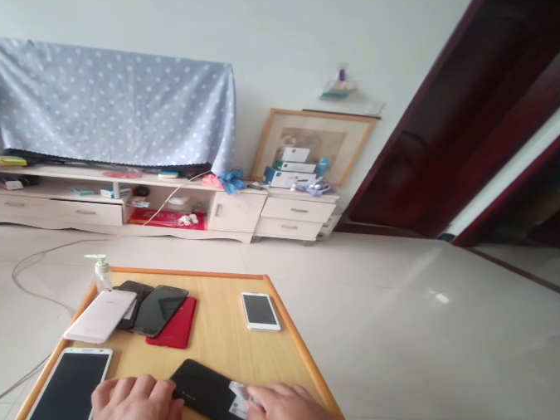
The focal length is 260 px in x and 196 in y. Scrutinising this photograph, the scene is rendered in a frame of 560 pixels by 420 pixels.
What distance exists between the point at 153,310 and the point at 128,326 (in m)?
0.06

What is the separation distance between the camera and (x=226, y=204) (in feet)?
5.59

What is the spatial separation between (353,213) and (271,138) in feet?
3.72

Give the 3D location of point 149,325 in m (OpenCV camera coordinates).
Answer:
(-0.224, 0.273, 0.397)

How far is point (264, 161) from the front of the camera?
210.0cm

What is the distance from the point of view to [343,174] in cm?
238.2

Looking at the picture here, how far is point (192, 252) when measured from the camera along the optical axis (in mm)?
1877

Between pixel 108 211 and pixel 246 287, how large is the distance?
1.35 m

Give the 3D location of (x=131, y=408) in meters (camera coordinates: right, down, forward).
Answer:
(-0.157, 0.297, 0.220)

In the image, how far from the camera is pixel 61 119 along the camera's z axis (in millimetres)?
1354

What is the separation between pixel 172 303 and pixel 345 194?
215.7 centimetres

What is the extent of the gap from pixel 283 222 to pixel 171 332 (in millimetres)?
1579

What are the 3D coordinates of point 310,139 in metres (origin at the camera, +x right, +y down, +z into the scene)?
(0.169, -0.636, 2.184)

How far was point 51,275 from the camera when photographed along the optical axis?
1328mm

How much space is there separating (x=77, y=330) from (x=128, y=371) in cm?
12.7

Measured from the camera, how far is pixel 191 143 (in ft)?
5.38

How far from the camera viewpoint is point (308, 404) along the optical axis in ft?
0.92

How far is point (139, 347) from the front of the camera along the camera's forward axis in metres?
0.35
